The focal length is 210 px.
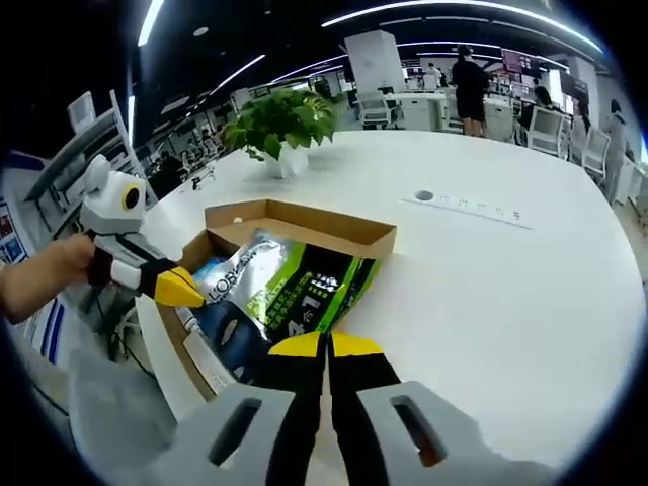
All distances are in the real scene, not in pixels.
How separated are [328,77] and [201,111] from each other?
151.09 inches

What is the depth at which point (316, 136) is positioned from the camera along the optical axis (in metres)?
0.63

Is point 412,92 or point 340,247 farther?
point 412,92

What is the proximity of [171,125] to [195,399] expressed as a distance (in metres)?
7.12

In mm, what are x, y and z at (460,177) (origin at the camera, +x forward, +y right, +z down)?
(444, 342, -155)

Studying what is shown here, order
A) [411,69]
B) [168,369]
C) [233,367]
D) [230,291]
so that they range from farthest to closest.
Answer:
1. [411,69]
2. [168,369]
3. [230,291]
4. [233,367]

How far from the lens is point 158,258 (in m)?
0.17

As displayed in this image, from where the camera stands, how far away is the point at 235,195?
2.329ft

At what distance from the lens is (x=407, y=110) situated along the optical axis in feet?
7.93

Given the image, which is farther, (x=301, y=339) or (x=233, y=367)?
(x=233, y=367)

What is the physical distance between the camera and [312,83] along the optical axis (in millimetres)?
4906

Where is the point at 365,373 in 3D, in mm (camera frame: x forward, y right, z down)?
(67, 15, 50)

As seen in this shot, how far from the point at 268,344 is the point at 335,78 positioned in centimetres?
636.8

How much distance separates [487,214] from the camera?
32.4 centimetres

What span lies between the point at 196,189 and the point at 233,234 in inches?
35.75

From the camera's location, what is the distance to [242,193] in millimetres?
703

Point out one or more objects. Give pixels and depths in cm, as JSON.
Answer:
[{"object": "cardboard shoe box", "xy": [304, 224], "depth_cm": 40.4}, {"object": "potted plant", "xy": [282, 127], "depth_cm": 55.4}, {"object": "white table", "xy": [486, 262], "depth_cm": 25.1}, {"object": "pouch", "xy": [299, 288], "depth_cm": 15.4}]

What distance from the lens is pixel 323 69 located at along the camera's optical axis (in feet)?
14.91
